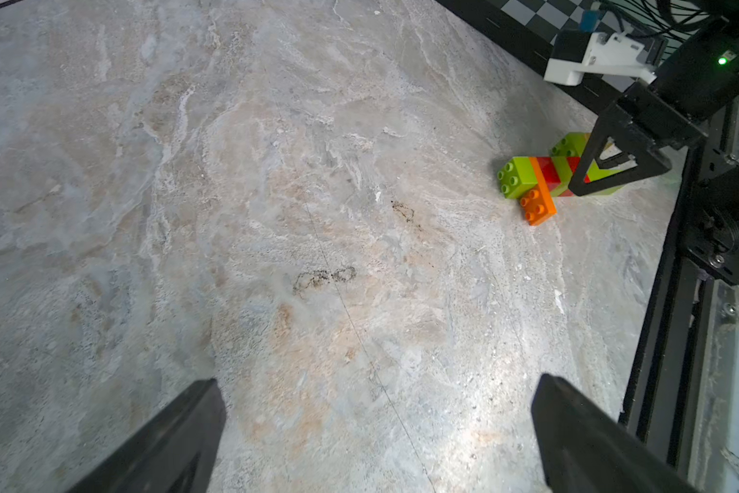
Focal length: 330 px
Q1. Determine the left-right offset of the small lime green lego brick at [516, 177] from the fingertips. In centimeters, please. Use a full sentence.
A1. The left/right displacement of the small lime green lego brick at [516, 177] relative to the tool tip is 15 cm to the right.

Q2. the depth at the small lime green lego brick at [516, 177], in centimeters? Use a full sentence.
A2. Seen from the camera, the small lime green lego brick at [516, 177] lies at a depth of 34 cm.

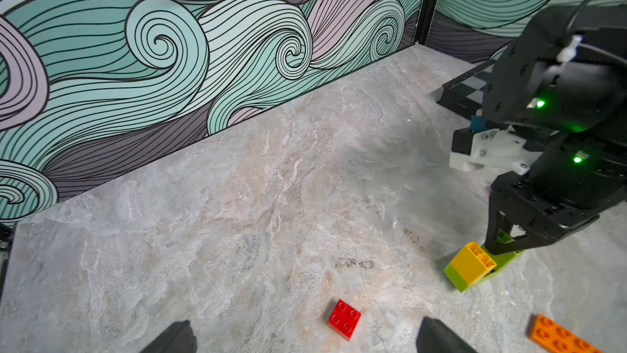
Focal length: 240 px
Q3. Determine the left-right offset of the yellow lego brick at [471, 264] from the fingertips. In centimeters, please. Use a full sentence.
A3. The left/right displacement of the yellow lego brick at [471, 264] relative to the tool tip is 20 cm to the right.

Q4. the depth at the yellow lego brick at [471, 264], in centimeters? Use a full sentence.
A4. Seen from the camera, the yellow lego brick at [471, 264] lies at a depth of 28 cm.

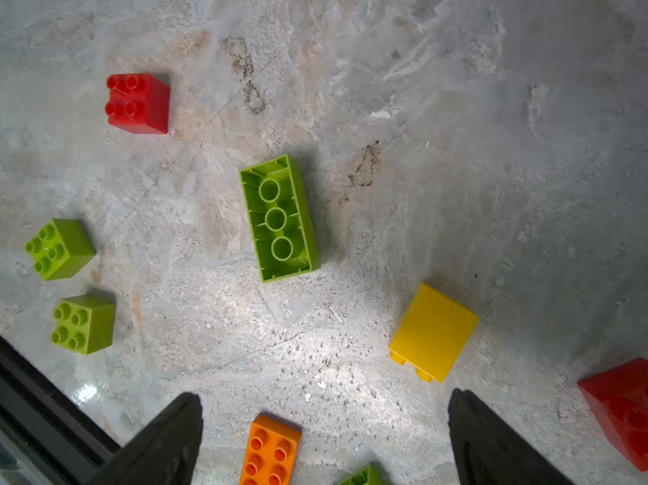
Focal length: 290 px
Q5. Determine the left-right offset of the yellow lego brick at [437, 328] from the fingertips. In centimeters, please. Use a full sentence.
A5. The left/right displacement of the yellow lego brick at [437, 328] relative to the tool tip is 6 cm to the right.

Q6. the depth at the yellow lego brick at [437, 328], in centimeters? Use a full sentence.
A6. Seen from the camera, the yellow lego brick at [437, 328] lies at a depth of 15 cm.

